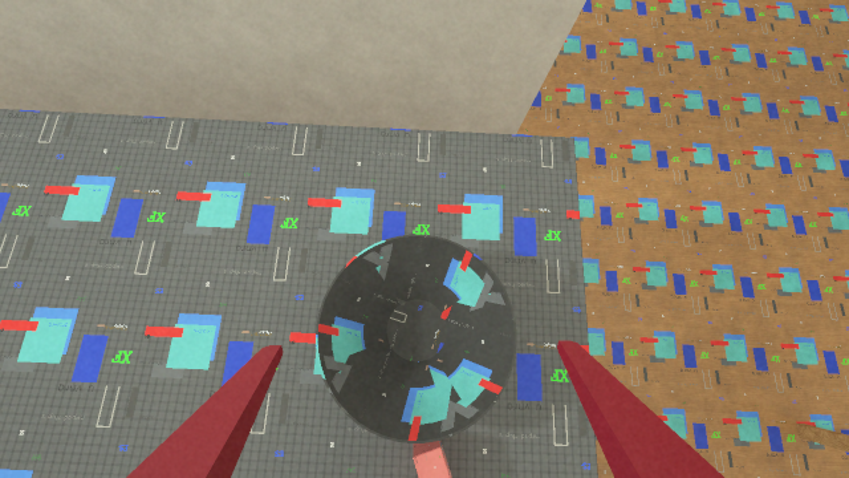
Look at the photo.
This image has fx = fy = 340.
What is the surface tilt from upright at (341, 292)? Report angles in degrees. 36
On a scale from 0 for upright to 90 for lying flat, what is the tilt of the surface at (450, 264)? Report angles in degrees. 37
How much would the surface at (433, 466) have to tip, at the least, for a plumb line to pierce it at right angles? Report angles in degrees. 0
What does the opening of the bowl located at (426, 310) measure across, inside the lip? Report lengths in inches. 8.3
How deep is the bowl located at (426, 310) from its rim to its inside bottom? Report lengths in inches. 3.4
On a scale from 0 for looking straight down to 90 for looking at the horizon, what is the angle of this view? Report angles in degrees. 14
